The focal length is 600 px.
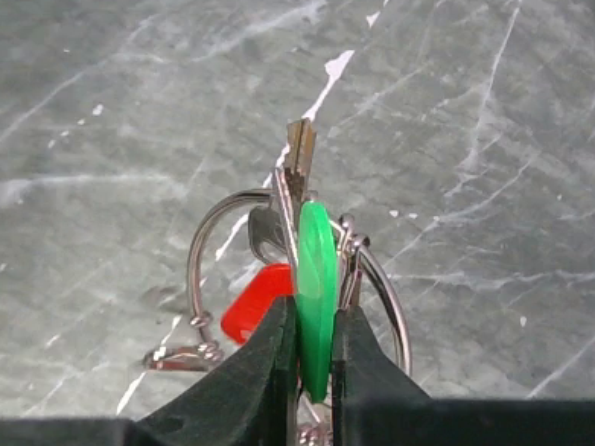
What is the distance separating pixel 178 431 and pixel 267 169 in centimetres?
26.9

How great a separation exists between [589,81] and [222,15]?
22.0 centimetres

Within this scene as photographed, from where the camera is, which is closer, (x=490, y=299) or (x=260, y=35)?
(x=490, y=299)

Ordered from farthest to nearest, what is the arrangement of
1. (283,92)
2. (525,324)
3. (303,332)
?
(283,92) > (525,324) > (303,332)

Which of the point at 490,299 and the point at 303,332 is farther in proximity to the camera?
the point at 490,299

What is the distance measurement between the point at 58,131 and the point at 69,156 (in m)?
0.015

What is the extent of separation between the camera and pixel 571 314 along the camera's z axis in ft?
1.055

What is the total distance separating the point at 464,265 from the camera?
1.070ft

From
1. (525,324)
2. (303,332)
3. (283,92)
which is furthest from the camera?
(283,92)

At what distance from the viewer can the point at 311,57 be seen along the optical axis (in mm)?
347

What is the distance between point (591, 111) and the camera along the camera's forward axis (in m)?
0.343

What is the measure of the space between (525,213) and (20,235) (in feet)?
0.905

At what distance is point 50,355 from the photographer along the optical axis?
31.6 centimetres

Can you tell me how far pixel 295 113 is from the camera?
13.43 inches

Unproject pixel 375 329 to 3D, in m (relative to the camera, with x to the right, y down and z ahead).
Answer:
(0.042, 0.057, 0.318)

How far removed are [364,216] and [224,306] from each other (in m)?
0.090

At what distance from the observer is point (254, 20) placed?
1.152 feet

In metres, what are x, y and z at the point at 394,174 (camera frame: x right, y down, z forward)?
(0.055, -0.027, 0.335)

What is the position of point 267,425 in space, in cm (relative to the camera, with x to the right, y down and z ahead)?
(-0.4, 2.9, 8.6)

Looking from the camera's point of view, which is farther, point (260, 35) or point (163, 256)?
point (260, 35)

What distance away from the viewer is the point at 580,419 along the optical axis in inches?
1.27

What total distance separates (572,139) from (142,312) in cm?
26.2

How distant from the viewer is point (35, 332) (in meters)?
0.318
